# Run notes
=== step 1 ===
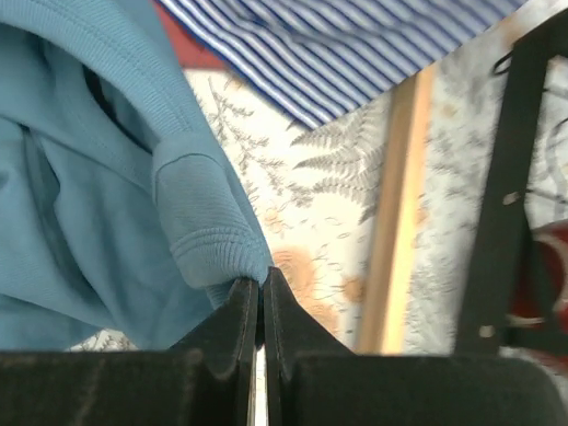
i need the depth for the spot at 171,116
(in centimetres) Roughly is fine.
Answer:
About 17cm
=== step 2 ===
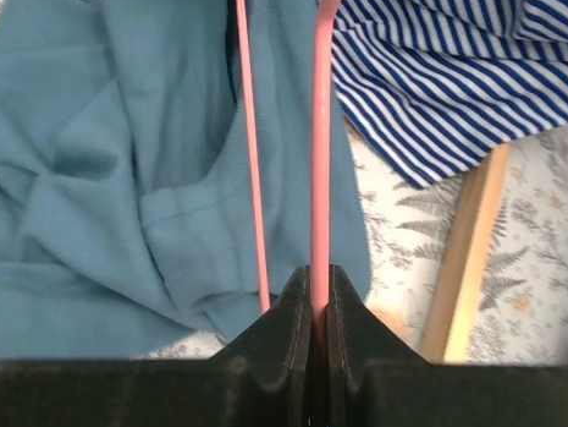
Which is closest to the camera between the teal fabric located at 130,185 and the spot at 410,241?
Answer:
The teal fabric located at 130,185
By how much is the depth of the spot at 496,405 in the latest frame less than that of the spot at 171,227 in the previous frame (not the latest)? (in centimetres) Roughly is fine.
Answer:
11cm
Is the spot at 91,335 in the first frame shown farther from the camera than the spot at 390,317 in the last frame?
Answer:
No
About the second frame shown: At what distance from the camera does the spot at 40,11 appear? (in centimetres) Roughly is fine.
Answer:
About 33cm
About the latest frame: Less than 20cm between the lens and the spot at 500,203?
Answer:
No
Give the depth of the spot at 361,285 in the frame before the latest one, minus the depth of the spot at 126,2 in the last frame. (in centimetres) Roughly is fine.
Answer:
5cm
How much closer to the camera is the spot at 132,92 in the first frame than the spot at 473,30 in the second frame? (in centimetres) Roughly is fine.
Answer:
16cm
